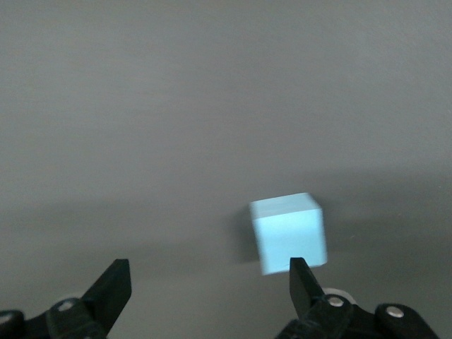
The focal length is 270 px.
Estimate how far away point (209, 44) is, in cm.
29.0
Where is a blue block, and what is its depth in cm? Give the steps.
Pixel: (287, 222)
Endpoints: (256, 238), (322, 227)
Span in the image = sqrt((322 - 256)^2 + (238 - 227)^2) = 67 px
Real span ≈ 6.5 cm
Depth = focal length * real span / span in the image = 270 * 6.5 / 67 = 26.2 cm
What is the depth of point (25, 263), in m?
0.35
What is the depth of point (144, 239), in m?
0.34
